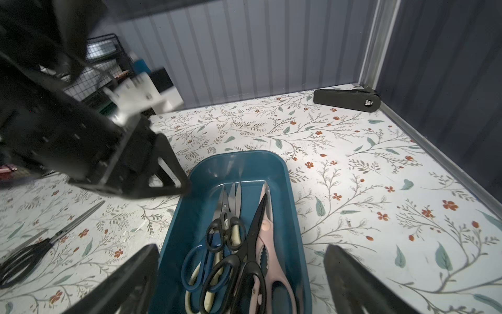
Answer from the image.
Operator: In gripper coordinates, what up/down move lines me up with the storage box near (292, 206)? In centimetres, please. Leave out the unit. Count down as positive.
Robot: 6.8
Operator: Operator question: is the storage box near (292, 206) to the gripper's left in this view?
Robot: no
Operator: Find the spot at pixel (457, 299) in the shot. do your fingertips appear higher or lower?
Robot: higher
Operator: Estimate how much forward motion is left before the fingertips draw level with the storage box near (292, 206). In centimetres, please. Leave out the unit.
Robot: 11.0
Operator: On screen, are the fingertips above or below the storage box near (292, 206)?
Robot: below
